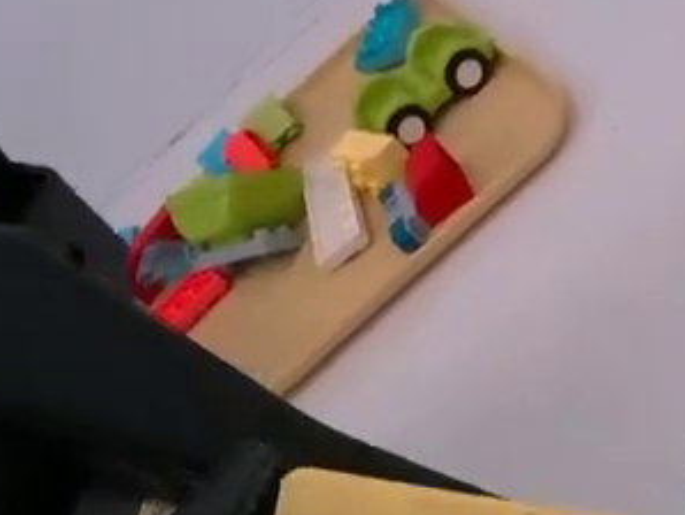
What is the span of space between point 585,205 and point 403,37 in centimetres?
24.4

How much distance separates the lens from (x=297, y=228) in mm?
571

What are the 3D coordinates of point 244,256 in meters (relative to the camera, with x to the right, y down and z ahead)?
(-0.056, -0.002, 0.556)

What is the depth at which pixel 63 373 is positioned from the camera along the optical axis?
10.1cm

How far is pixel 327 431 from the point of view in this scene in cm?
10.5

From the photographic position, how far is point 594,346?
1.208ft

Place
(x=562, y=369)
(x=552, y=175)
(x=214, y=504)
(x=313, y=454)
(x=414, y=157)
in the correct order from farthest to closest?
(x=414, y=157)
(x=552, y=175)
(x=562, y=369)
(x=313, y=454)
(x=214, y=504)

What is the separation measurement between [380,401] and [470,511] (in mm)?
360

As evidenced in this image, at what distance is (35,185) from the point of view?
0.14 m

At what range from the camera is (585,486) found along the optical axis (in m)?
0.33

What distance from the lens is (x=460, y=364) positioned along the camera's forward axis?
0.42m

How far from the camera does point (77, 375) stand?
0.10 metres

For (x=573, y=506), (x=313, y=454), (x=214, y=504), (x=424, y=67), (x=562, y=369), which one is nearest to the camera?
(x=214, y=504)

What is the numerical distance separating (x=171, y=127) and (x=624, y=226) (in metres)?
0.50

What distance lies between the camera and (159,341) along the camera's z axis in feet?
0.34

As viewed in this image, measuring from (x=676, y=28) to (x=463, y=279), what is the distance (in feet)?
0.57

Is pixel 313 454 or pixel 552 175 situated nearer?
pixel 313 454

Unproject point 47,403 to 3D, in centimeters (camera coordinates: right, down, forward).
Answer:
(-3.0, 1.5, 10.0)

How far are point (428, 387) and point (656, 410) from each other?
0.389ft

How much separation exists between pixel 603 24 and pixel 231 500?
46.7 centimetres

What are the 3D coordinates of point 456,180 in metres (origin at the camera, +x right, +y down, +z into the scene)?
(0.060, -0.041, 0.472)

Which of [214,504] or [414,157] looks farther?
[414,157]

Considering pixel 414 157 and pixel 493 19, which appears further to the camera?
pixel 493 19
